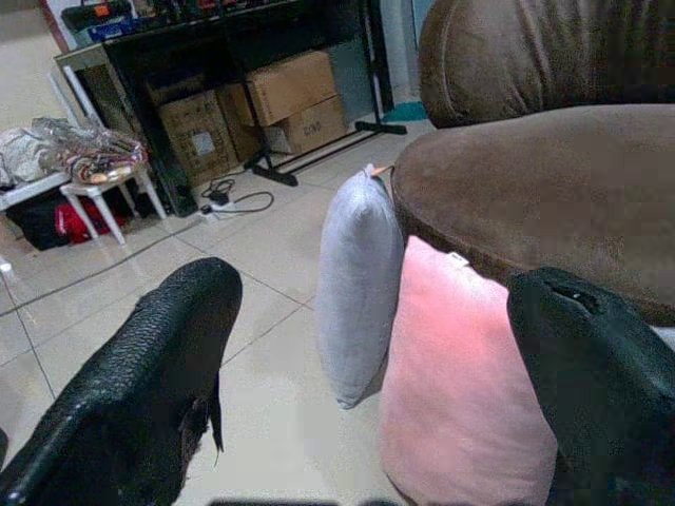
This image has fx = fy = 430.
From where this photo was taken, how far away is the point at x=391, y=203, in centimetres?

72.9 cm from the camera.

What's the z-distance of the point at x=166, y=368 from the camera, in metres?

0.064 m, roughly.

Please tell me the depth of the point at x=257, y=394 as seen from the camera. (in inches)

Somewhere near 34.3 in.

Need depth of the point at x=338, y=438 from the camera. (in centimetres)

About 75.2 cm.

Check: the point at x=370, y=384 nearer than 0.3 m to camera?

no

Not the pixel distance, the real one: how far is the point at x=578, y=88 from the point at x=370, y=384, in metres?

I get 0.684 m.

